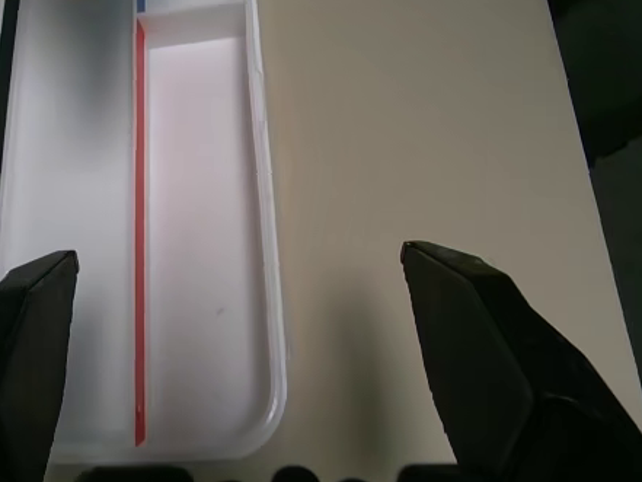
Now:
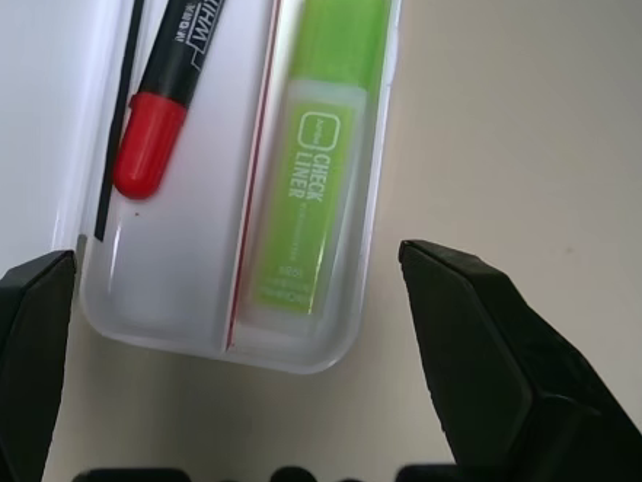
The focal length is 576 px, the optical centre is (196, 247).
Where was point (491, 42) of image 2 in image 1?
[356, 86]
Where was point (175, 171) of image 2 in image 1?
hidden
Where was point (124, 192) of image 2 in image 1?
hidden
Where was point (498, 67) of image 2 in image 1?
[368, 107]
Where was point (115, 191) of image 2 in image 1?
out of view
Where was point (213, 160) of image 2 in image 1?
[97, 241]
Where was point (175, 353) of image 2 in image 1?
[82, 465]
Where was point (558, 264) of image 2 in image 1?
hidden
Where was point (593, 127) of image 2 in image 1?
[472, 146]
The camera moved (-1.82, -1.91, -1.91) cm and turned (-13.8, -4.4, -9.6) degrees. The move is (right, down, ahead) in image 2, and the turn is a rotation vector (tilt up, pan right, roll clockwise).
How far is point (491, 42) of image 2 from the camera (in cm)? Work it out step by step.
Match in image 1: (356, 86)
Lens distortion: small
Without the rotation = (356, 86) rotated by (13.8, 4.4, 9.6) degrees = (464, -46)
Shift in y = -46 - 42 = -88 px
Pixels from centre = -46 - 247 = -293 px
Depth = (focal length * move down - pixels from centre * move ahead) / shift = (576 * (-1.91) - (-293) * (-1.91)) / (-88) = (-1100.16 - 559.63) / (-88) = -1659.79 / (-88) = 18.9 cm
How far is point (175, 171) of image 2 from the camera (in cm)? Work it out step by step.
Match in image 1: hidden, so can't triangulate
Depth ≈ 19.2 cm
